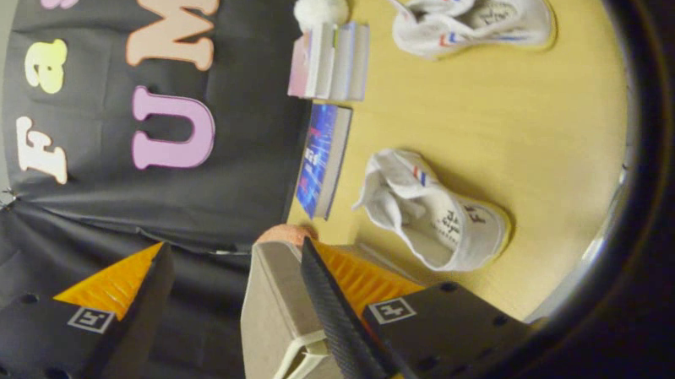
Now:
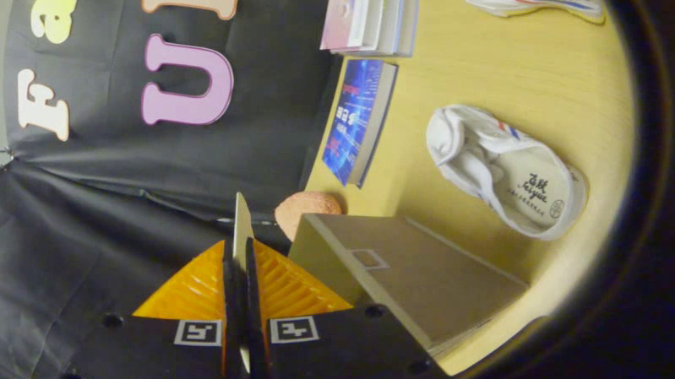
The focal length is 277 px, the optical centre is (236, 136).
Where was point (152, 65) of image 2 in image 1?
[139, 115]
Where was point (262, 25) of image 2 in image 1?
[237, 72]
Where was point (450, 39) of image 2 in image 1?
[394, 82]
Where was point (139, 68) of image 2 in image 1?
[128, 118]
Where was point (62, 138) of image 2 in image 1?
[61, 181]
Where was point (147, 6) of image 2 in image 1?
[131, 59]
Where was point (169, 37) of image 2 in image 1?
[153, 88]
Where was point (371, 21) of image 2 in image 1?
[323, 71]
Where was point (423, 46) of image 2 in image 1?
[373, 90]
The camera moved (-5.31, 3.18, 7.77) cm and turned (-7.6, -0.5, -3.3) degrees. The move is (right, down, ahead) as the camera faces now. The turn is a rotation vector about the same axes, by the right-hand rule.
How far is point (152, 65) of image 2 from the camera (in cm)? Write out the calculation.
In image 1: (139, 115)
Lens distortion: too large to triangulate
Estimated depth ≈ 86.1 cm
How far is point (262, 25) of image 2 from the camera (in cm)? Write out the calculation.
In image 1: (237, 72)
Lens distortion: too large to triangulate
Estimated depth ≈ 79.8 cm
